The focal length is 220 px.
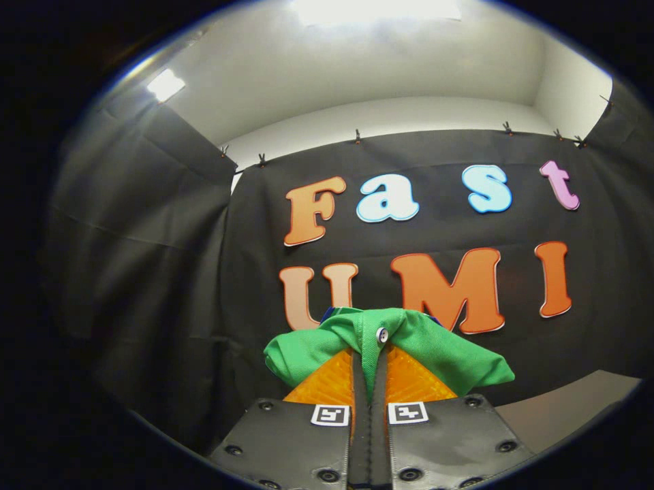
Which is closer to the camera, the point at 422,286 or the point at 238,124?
the point at 422,286

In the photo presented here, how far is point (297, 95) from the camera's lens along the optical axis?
1929mm

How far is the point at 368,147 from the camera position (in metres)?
1.02

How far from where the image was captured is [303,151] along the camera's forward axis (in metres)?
1.18

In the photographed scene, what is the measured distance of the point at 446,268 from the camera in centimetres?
64.4

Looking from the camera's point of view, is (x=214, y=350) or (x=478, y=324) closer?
(x=478, y=324)

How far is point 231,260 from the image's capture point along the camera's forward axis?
3.109 ft

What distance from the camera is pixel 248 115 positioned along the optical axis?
6.969 feet

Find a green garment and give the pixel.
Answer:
[405, 344]

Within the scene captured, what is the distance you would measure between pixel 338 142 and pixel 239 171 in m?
0.67

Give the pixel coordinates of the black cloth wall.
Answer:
[153, 272]

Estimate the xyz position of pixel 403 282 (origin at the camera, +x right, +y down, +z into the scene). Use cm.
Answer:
(24.8, 14.1, 68.0)

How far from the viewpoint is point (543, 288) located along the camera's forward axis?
0.47m

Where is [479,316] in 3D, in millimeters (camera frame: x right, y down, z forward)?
(482, 270, 547)

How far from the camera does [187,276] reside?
78.2 centimetres

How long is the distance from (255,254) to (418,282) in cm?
67.8

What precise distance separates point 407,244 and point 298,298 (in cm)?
45.9

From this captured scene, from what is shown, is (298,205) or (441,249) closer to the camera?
(441,249)

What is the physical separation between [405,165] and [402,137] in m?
0.26
